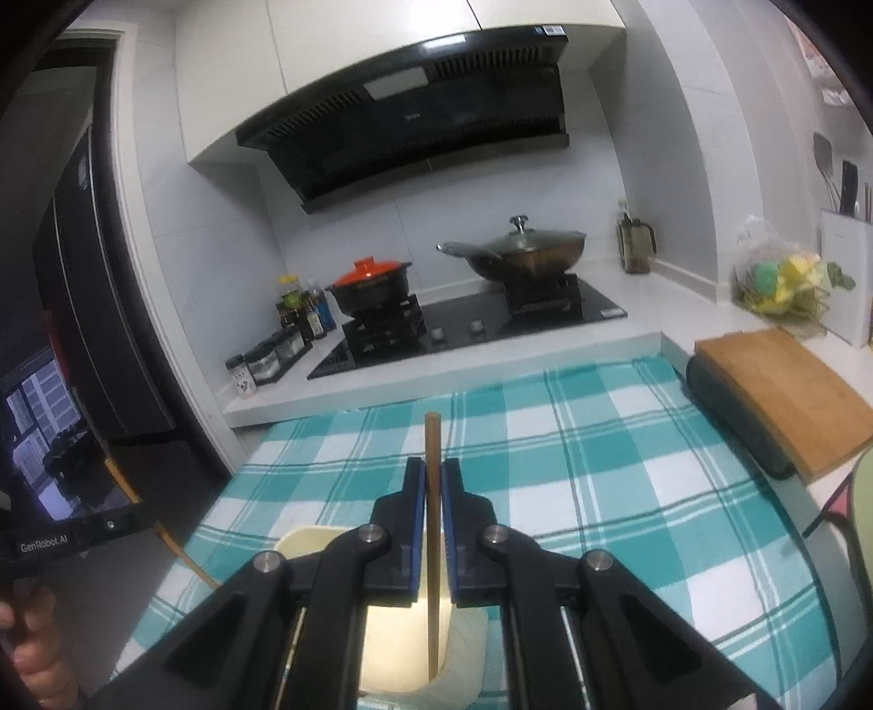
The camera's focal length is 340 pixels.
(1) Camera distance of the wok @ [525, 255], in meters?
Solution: ~0.673m.
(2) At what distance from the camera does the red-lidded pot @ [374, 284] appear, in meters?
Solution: ~0.816m.
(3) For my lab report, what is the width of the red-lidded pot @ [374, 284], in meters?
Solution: ~0.202m.
